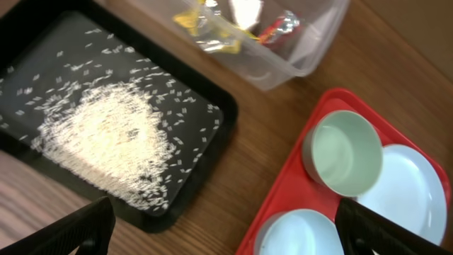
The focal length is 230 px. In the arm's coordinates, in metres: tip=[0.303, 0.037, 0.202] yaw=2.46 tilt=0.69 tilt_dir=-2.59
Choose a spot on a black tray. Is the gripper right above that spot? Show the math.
Black tray: at (29, 25)
Spot straight below the gripper: (181, 183)
Error right in the picture ≈ -0.183 m
Error up in the picture ≈ 0.178 m
Picture right, in the arm's axes = (cos(yaw), sin(yaw)) = (cos(2.46), sin(2.46)) = (-0.777, 0.630)
Picture up, in the arm's axes = (-sin(yaw), cos(yaw)) = (-0.630, -0.777)
Move = error right × picture right + error up × picture up = -0.183 × (-0.777, 0.630) + 0.178 × (-0.630, -0.777) = (0.030, -0.254) m
Target = tip + move = (0.303, 0.037) + (0.030, -0.254) = (0.333, -0.217) m
Length of the move = √(0.030² + (-0.254)²) = 0.256 m
Lined up (within 0.02 m)? 0.256 ≥ 0.02, so no
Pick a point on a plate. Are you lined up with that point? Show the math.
Plate: at (405, 197)
Spot straight below the gripper: (181, 183)
Error right in the picture ≈ 0.377 m
Error up in the picture ≈ -0.025 m
Picture right, in the arm's axes = (cos(yaw), sin(yaw)) = (cos(2.46), sin(2.46)) = (-0.777, 0.630)
Picture up, in the arm's axes = (-sin(yaw), cos(yaw)) = (-0.630, -0.777)
Move = error right × picture right + error up × picture up = 0.377 × (-0.777, 0.630) + (-0.025) × (-0.630, -0.777) = (-0.277, 0.257) m
Target = tip + move = (0.303, 0.037) + (-0.277, 0.257) = (0.026, 0.294) m
Length of the move = √((-0.277)² + 0.257²) = 0.378 m
Lined up (within 0.02 m)? 0.378 ≥ 0.02, so no
